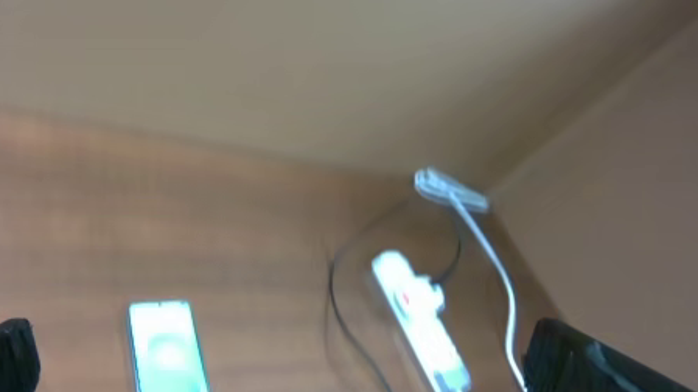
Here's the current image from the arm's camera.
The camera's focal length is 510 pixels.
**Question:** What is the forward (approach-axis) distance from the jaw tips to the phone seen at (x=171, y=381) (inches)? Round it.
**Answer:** 11 inches

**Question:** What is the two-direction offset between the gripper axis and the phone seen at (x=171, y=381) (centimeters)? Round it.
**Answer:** left: 11 centimeters, then down: 33 centimeters

